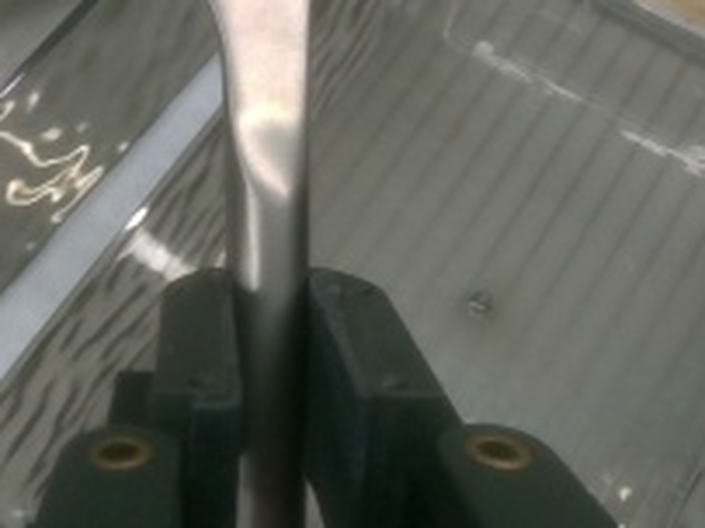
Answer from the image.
Input: From the camera's point of view, which is nearer: the knife at (262, 85) or the surface at (678, 46)?
Output: The knife at (262, 85)
Input: What's the camera's distance to the surface at (578, 22), in cm?
Output: 28.2 centimetres
Input: For this image, determine the depth of the surface at (682, 74). Use cm.
Output: 28.0 centimetres
Input: Does the surface at (536, 227) lie farther from the camera than the surface at (22, 192)?
Output: Yes
Input: Work out how far the surface at (553, 422) is from the camera's viewpoint. Use cm.
Output: 23.5 centimetres
Input: Guess how far the surface at (401, 272) is from the lens. Use cm.
Output: 24.2 centimetres
Input: How much is the distance from the surface at (578, 22) to the knife at (262, 85), in cm?
Output: 22.4 centimetres
